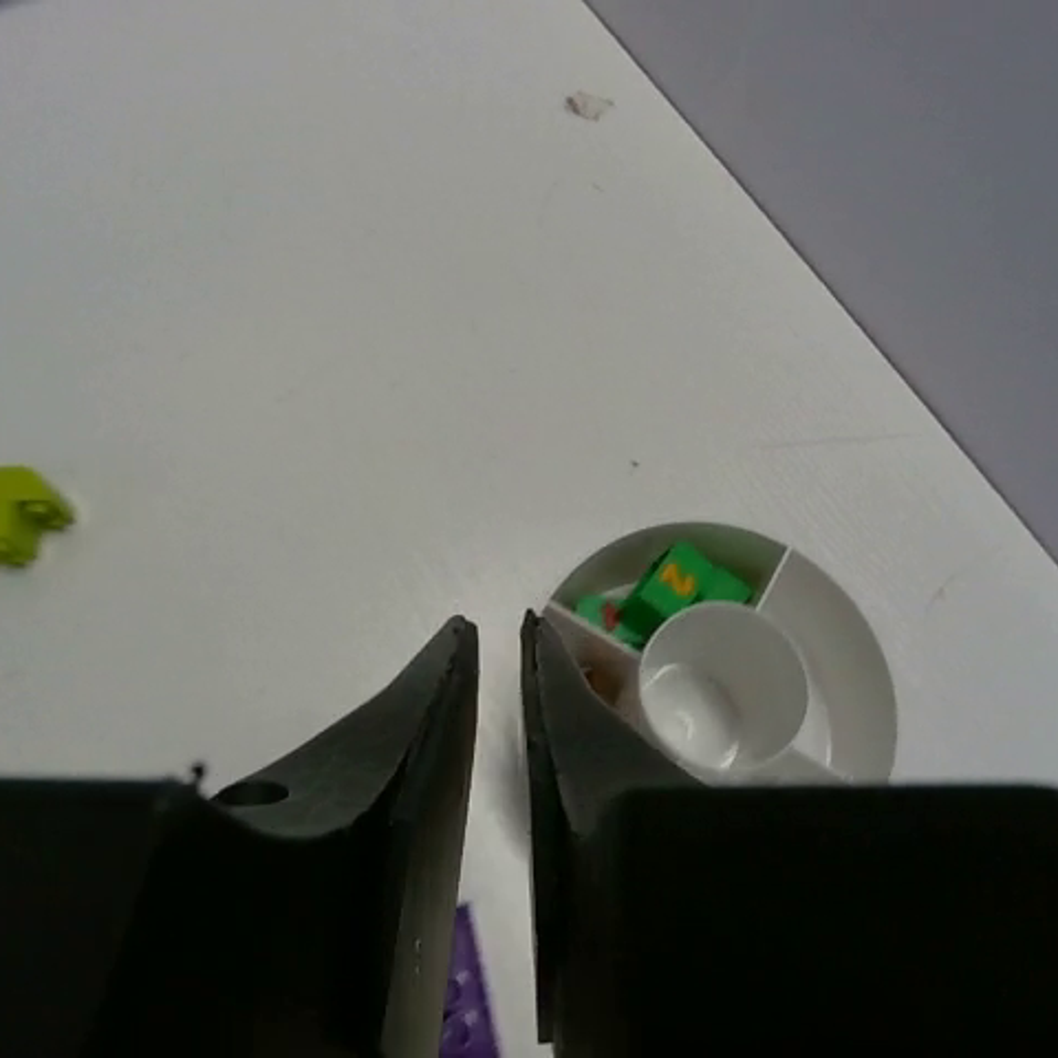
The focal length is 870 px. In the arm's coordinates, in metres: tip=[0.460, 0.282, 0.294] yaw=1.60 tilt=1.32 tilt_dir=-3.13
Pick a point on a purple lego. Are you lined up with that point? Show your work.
Purple lego: at (470, 997)
Spot straight below the gripper: (490, 822)
Gap right in the picture ≈ -0.007 m
Gap up in the picture ≈ -0.071 m
Picture right, in the arm's axes = (cos(yaw), sin(yaw)) = (cos(1.60), sin(1.60)) = (-0.029, 1.000)
Picture up, in the arm's axes = (-sin(yaw), cos(yaw)) = (-1.000, -0.029)
Move = gap right · picture right + gap up · picture up = -0.007 · (-0.029, 1.000) + (-0.071) · (-1.000, -0.029) = (0.071, -0.005) m
New position = tip + move = (0.460, 0.282) + (0.071, -0.005) = (0.531, 0.277) m
Distance to move = √(0.071² + (-0.005)²) = 0.071 m
Lined up (within 0.02 m)? 0.071 ≥ 0.02, so no
